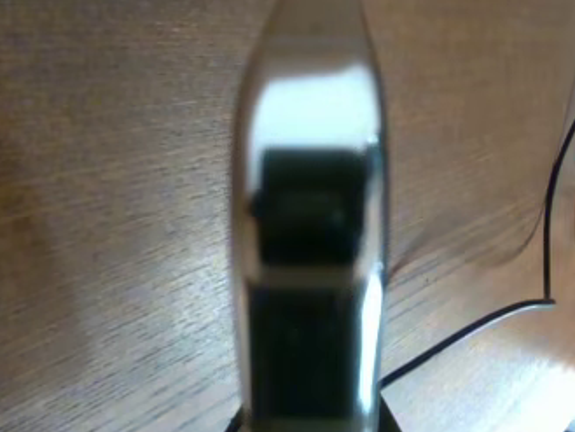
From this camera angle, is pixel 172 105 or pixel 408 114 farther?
pixel 408 114

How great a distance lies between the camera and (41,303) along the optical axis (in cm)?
14.9

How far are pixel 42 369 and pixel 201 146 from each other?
0.074 metres

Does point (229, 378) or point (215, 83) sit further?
point (229, 378)

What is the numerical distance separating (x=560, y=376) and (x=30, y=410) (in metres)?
0.599

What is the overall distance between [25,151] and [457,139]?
0.216 meters

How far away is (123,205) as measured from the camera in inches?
6.23

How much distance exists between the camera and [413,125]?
0.834ft

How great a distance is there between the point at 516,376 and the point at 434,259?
0.243 m

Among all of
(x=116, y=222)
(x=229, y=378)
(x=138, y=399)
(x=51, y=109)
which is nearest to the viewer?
(x=51, y=109)

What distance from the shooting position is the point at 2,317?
0.142m

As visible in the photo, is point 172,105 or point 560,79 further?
point 560,79

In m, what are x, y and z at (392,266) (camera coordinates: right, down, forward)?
(0.051, 0.024, 0.274)

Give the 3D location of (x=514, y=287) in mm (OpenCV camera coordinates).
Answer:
(170, 54, 415)

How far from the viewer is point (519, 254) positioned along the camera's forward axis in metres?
0.406

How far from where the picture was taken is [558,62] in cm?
36.6

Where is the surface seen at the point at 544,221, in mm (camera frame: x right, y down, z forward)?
(199, 4, 426)

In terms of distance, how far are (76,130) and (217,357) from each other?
96mm

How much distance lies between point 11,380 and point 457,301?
10.27 inches

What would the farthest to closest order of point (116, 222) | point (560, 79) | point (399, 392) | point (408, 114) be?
point (560, 79) > point (399, 392) > point (408, 114) > point (116, 222)

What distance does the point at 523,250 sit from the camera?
0.411 m

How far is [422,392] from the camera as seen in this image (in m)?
0.341

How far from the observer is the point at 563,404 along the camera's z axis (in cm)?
66.3
